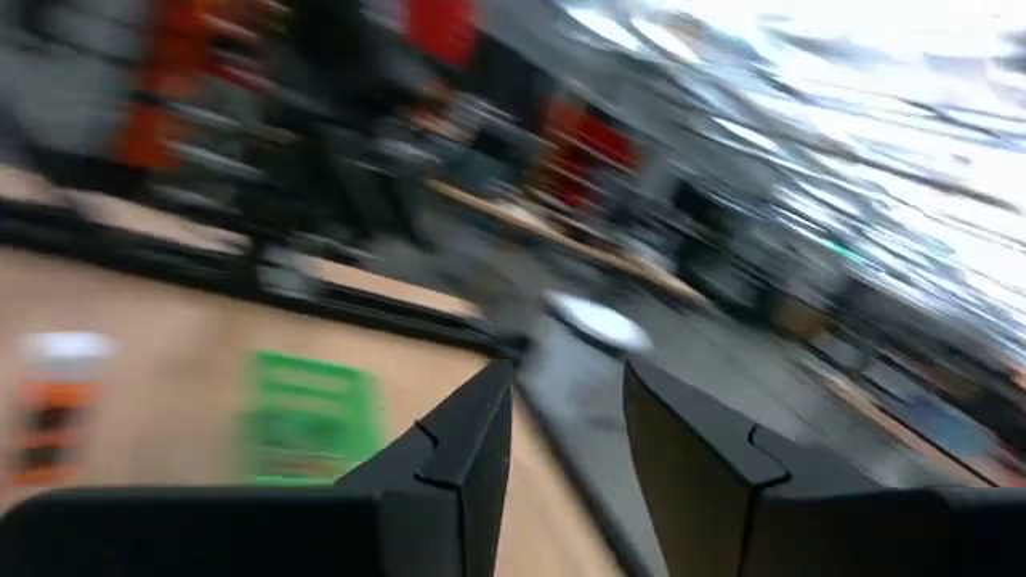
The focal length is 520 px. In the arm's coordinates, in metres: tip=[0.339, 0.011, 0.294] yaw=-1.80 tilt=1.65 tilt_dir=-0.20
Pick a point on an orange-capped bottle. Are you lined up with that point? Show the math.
Orange-capped bottle: at (56, 403)
Where the gripper would land if it went straight down: below the image
Offset right in the image ≈ -0.220 m
Offset up in the image ≈ 0.182 m
Image right, in the arm's axes = (cos(yaw), sin(yaw)) = (cos(-1.80), sin(-1.80)) = (-0.227, -0.974)
Image up, in the arm's axes = (-sin(yaw), cos(yaw)) = (0.974, -0.227)
Move = offset right × image right + offset up × image up = -0.220 × (-0.227, -0.974) + 0.182 × (0.974, -0.227) = (0.227, 0.173) m
New position = tip + move = (0.339, 0.011) + (0.227, 0.173) = (0.566, 0.184) m
Distance to move = √(0.227² + 0.173²) = 0.285 m
Lined up (within 0.02 m)? 0.285 ≥ 0.02, so no
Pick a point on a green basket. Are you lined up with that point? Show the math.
Green basket: at (308, 415)
Where the gripper would land if it went straight down: below the image
Offset right in the image ≈ -0.105 m
Offset up in the image ≈ 0.343 m
Image right, in the arm's axes = (cos(yaw), sin(yaw)) = (cos(-1.80), sin(-1.80)) = (-0.227, -0.974)
Image up, in the arm's axes = (-sin(yaw), cos(yaw)) = (0.974, -0.227)
Move = offset right × image right + offset up × image up = -0.105 × (-0.227, -0.974) + 0.343 × (0.974, -0.227) = (0.358, 0.024) m
New position = tip + move = (0.339, 0.011) + (0.358, 0.024) = (0.697, 0.035) m
Distance to move = √(0.358² + 0.024²) = 0.359 m
Lined up (within 0.02 m)? 0.359 ≥ 0.02, so no
